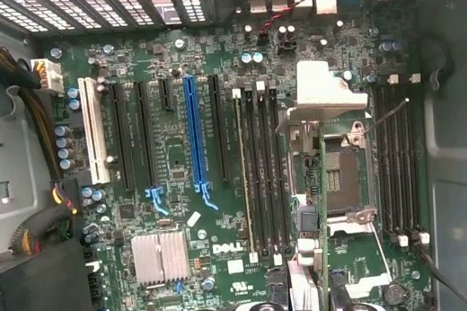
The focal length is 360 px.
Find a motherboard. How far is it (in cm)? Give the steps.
Position in the image: (204, 193)
Edges: (81, 194), (423, 150)
Apparent size = √((423 - 81)² + (194 - 150)²) = 345 px
Real size ≈ 30.3 cm
Depth = focal length × real size / apparent size = 360 × 30.3 / 345 = 31.6 cm
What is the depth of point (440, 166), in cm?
31.3
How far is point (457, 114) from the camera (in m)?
0.284
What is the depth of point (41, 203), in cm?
27.7
